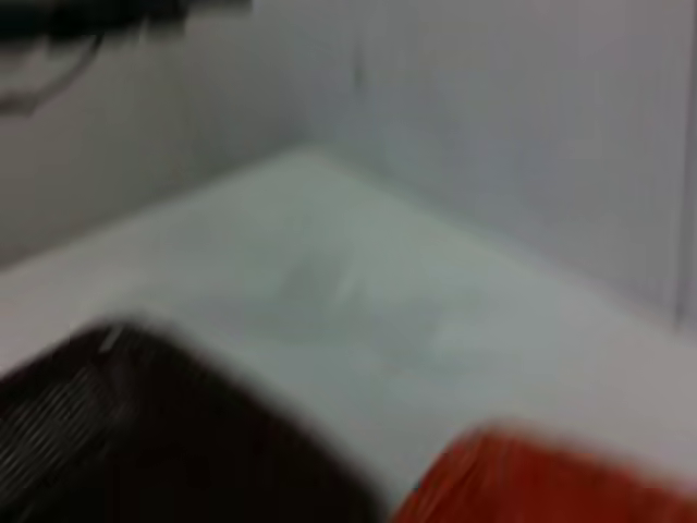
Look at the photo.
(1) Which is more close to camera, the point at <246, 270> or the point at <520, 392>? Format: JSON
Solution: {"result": "point at <520, 392>"}
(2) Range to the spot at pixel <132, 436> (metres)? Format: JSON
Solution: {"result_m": 0.503}
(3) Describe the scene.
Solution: A blurry view shows a pale surface meeting light grey walls at a corner. A dark, basket-like container is at the lower left, and part of a red object shows at the lower right. A dark piece of equipment with a cable pokes in at the upper left.
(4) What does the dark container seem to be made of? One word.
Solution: Plastic
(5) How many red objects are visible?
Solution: Just one.
